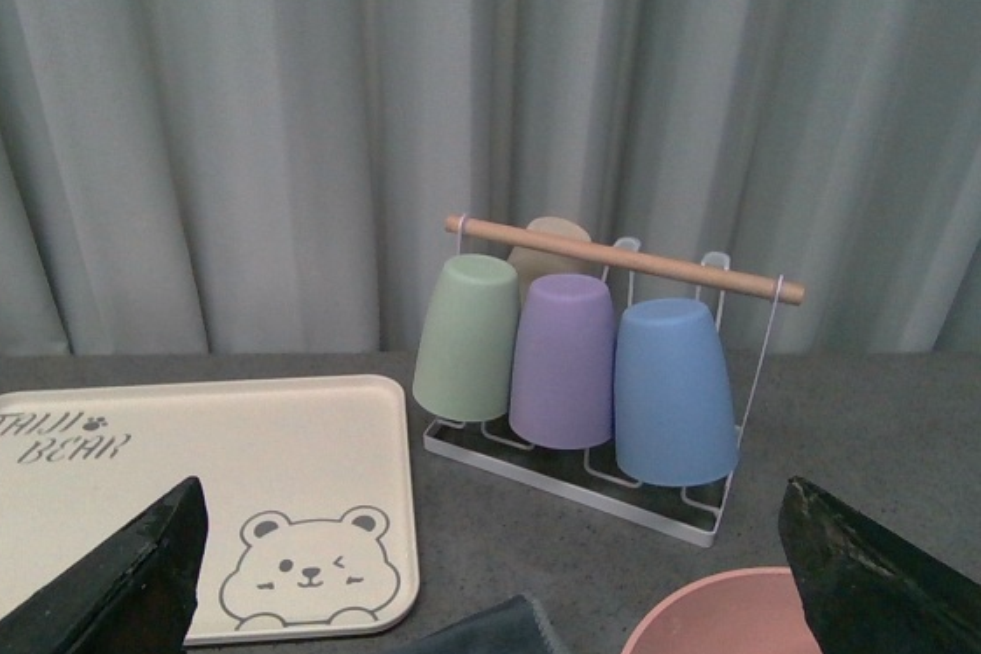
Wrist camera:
The vector from the blue cup at [675, 425] to the plate at [299, 460] has a length of 11.3 in.
Tip to tip, the purple cup at [567, 322] measures about 4.6 in.
Edge to edge, the green cup at [466, 348] spans 2.6 in.
The blue cup at [675, 425] is approximately 2.7 in in width.
The estimated width of the purple cup at [567, 322] is 2.5 in.
At its longest, the green cup at [466, 348] measures roughly 4.8 in.
